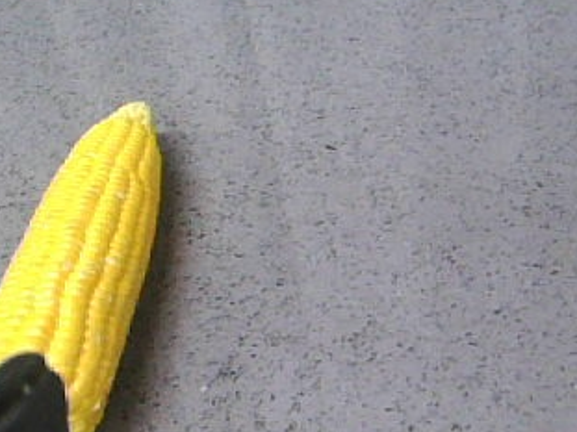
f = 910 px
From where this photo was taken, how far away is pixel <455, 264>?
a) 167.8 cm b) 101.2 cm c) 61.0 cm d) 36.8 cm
d
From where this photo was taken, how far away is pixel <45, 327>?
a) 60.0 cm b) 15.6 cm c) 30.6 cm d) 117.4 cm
c
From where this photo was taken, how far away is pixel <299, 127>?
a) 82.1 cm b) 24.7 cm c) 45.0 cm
c
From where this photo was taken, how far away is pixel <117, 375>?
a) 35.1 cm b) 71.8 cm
a
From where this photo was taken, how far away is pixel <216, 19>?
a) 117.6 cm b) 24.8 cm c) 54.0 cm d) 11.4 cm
c
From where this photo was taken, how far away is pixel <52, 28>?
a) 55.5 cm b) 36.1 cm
a
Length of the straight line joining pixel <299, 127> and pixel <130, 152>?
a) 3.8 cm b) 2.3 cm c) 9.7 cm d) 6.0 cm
c
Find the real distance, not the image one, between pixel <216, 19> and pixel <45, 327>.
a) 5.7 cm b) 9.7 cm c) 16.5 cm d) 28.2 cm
d
